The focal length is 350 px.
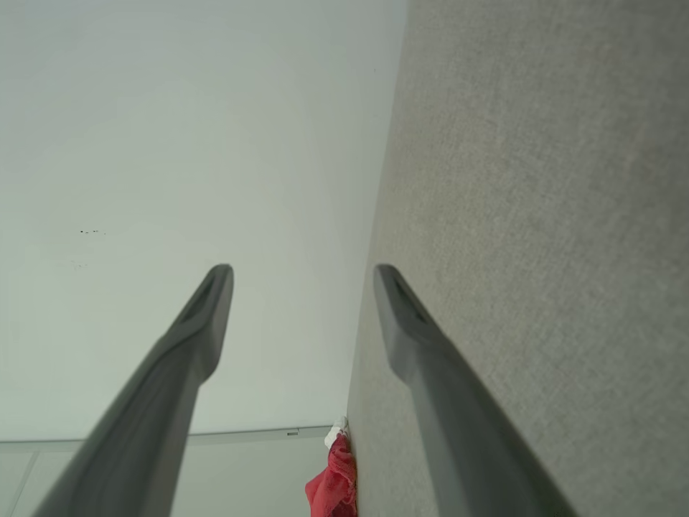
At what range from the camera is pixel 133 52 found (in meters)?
0.472

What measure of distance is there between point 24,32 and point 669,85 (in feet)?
2.295

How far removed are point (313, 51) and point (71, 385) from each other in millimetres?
1015

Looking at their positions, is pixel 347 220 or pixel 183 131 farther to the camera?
pixel 347 220

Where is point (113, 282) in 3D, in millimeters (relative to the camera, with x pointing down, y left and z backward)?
(52, 497, -693)

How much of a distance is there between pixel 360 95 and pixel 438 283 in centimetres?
41.7

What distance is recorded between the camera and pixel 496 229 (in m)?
0.198

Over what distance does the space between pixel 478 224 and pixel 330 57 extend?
0.435 metres

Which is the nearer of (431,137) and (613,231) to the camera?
(613,231)

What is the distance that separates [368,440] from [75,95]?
26.52 inches

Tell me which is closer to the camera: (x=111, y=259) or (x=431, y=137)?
(x=431, y=137)

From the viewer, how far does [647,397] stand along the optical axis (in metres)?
0.127

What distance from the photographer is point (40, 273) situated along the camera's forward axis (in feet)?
2.137

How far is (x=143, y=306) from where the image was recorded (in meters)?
0.740

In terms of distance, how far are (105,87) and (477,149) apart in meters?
0.562

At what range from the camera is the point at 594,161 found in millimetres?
140

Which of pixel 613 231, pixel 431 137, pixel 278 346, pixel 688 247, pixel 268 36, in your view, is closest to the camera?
pixel 688 247

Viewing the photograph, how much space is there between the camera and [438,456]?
2.77 inches

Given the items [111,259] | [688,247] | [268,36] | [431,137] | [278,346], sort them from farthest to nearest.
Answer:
[278,346]
[111,259]
[268,36]
[431,137]
[688,247]

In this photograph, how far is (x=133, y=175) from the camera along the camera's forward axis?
572mm

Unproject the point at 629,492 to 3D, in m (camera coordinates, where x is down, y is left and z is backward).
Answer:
(0.085, -0.103, -0.133)

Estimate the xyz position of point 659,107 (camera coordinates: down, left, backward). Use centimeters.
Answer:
(-4.7, -9.9, -11.7)

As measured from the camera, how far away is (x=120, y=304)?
2.389ft
